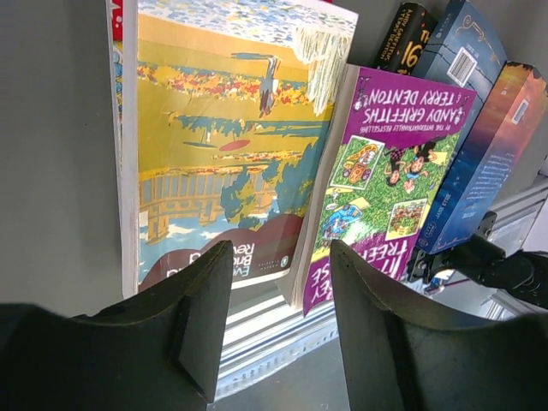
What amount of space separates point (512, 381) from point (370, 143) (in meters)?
0.21

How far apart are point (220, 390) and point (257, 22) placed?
37.2cm

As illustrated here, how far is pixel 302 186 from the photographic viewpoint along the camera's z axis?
0.788ft

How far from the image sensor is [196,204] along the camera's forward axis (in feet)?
0.65

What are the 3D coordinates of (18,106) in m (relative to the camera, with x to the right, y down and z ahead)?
(-0.132, -0.050, 0.168)

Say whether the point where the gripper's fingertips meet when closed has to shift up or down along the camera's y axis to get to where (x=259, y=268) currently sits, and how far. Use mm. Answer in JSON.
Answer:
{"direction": "down", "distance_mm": 29}

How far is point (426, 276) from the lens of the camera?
1.624 ft

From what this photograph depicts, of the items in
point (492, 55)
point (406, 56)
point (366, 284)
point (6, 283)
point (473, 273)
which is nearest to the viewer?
point (366, 284)

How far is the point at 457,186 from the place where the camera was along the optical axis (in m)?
0.35

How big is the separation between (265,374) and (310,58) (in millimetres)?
368

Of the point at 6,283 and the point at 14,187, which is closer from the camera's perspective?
the point at 14,187

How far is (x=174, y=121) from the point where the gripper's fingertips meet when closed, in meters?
0.08

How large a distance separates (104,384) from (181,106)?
0.460ft

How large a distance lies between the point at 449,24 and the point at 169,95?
8.95 inches

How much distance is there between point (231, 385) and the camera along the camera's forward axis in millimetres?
388

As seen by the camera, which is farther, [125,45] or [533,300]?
[533,300]

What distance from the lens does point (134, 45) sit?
145 mm

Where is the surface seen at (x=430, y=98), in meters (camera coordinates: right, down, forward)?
(0.112, -0.079, 0.245)

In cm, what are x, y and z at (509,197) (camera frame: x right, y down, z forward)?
(39.7, -1.5, 57.0)

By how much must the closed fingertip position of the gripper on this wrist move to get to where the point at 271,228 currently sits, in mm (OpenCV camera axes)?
(-6, -3, 94)

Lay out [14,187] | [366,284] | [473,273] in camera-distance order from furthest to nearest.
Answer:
[473,273] → [14,187] → [366,284]

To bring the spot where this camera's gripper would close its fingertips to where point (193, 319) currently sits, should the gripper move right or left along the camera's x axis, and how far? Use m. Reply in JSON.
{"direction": "left", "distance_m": 0.023}

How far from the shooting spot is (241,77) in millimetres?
176

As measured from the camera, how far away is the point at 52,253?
0.691ft

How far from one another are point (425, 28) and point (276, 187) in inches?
7.05

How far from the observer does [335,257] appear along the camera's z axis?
0.449ft

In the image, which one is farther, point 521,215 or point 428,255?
point 521,215
